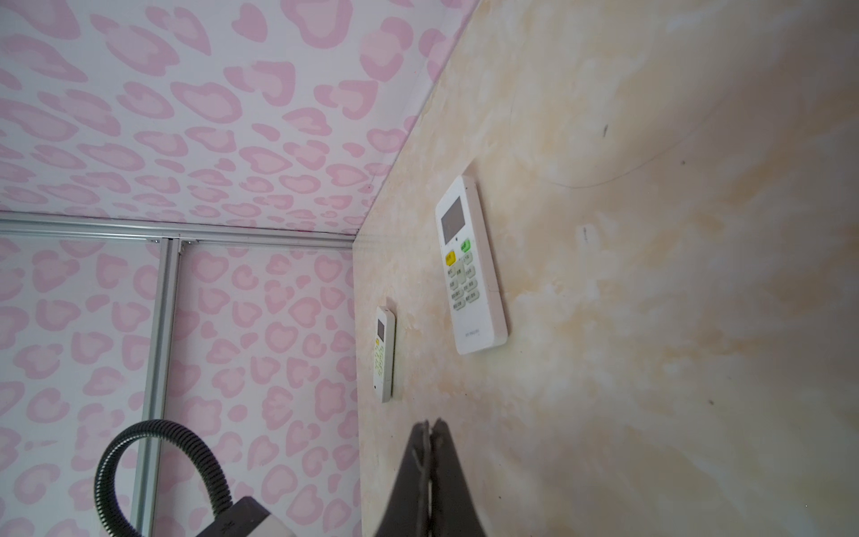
A ruler laid along the white remote control at <466, 256> would read about 13.0 cm.
From where the picture was taken, the white remote control at <466, 256> is about 23.2 cm away.
